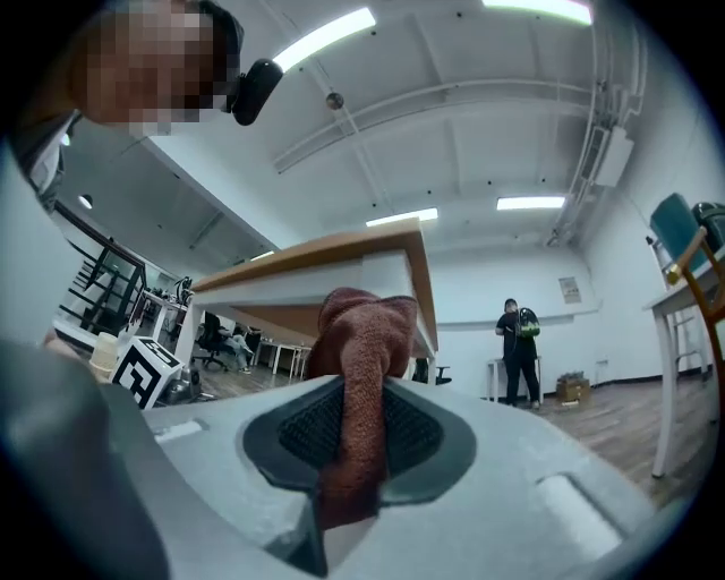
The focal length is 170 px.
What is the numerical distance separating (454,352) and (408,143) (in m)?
3.546

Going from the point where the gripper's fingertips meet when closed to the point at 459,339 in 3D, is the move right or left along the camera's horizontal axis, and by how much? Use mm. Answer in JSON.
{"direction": "right", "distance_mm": 1763}

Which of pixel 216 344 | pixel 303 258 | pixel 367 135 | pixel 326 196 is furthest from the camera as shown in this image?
pixel 326 196

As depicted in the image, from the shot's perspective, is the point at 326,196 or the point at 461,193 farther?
the point at 326,196

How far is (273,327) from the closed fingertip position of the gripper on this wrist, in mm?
829

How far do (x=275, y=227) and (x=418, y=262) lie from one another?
117.10 inches

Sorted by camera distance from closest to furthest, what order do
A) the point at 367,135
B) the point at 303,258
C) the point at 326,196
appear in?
the point at 303,258
the point at 367,135
the point at 326,196

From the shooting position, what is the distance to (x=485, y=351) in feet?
8.526

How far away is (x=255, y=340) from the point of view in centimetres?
401.2

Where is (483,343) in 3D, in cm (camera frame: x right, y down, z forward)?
(213.6, 92.1, 266.6)

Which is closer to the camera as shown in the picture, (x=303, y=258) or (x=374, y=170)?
(x=303, y=258)

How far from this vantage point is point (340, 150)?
2125 mm

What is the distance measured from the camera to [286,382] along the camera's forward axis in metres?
2.852

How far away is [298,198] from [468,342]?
4235 mm

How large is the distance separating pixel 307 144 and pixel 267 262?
3000 mm

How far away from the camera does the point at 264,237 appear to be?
92.70 inches

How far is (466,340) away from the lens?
111.33 inches

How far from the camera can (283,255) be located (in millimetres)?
228

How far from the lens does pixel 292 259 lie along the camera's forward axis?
22.2 centimetres

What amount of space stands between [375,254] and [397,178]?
305.7 centimetres

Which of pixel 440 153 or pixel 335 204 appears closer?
pixel 440 153

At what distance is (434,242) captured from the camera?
10.900 feet

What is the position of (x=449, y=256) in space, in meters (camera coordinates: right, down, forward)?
(1.844, -0.796, 3.480)

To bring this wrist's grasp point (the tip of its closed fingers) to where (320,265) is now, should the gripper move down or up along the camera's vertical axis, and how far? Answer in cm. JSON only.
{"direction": "up", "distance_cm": 8.9}

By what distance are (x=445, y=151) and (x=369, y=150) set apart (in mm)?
1143

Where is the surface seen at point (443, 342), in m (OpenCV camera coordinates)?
(1.481, 0.940, 2.992)

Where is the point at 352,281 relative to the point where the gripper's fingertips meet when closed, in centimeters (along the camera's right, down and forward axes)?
(-0.6, -6.6, 8.1)
